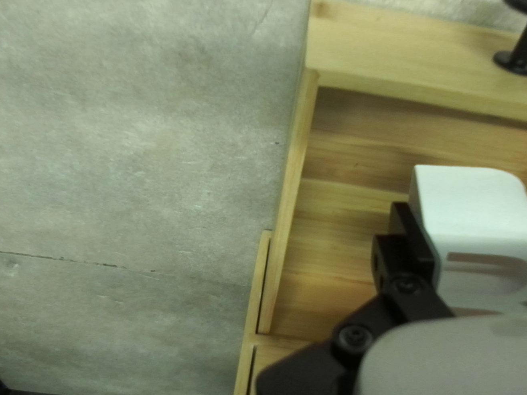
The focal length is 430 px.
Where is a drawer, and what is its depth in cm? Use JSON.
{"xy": [410, 57], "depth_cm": 14.8}
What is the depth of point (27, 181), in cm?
27.4
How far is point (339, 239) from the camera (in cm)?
27.6
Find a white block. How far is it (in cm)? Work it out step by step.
Pixel: (475, 201)
Edge pixels: (464, 166), (507, 305)
Apparent size = √((507 - 464)² + (305 - 166)²) = 145 px
Physical size ≈ 5.8 cm
Distance from the camera = focal length × physical size / apparent size = 430 × 5.8 / 145 = 17.2 cm
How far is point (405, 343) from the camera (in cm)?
7.7
